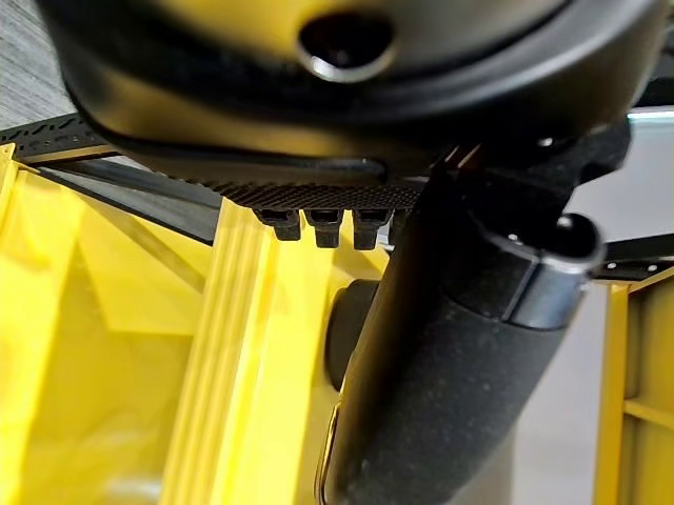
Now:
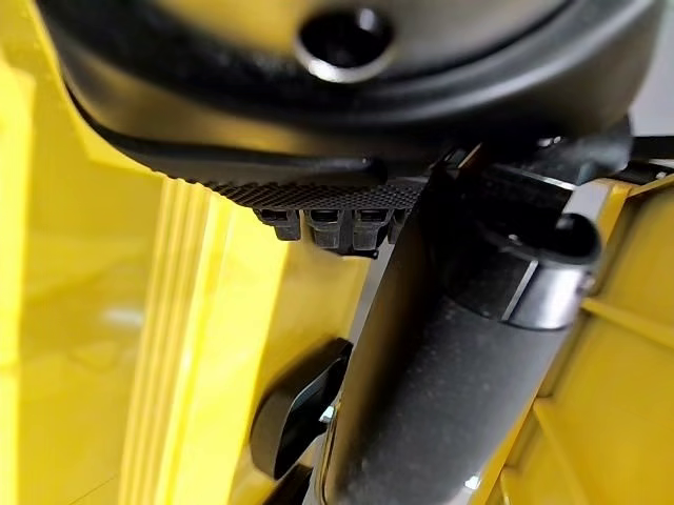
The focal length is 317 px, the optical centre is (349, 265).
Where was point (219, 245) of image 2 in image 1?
[243, 426]
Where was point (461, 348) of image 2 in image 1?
on the gripper
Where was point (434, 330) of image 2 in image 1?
on the gripper
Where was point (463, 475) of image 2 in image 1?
on the gripper
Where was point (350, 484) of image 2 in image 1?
on the gripper
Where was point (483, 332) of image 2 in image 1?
on the gripper
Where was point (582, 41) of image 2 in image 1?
on the gripper
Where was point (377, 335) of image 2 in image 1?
on the gripper
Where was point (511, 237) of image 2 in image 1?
on the gripper
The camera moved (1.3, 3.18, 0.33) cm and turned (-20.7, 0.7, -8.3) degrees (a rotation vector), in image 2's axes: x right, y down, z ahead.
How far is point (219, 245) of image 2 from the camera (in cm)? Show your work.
Same point in image 1: (243, 426)
Lens distortion: small
Corrected for the turn = (243, 426) rotated by (20.7, -0.7, 8.3) degrees = (237, 285)
Disparity in y = 285 − 245 = 40 px
Pixels from centre = 285 − 265 = 20 px
Depth = (focal length × move down − pixels from centre × move ahead) / disparity = (317 × 3.18 − 20 × 0.33) / 40 = (1008.06 − 6.6) / 40 = 1001.46 / 40 = 25.0 cm
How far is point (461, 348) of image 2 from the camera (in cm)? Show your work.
Same point in image 1: it moves with the camera, so can't triangulate
Depth by eye ≈ 6.5 cm
